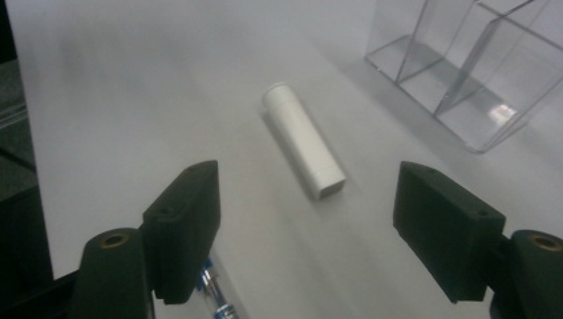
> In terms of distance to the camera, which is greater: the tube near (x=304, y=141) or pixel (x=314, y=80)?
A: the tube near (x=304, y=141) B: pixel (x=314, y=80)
B
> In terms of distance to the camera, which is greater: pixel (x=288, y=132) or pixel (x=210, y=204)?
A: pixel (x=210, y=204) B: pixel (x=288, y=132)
B
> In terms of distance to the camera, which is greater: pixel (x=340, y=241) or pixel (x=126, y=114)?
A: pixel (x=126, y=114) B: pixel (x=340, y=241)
A
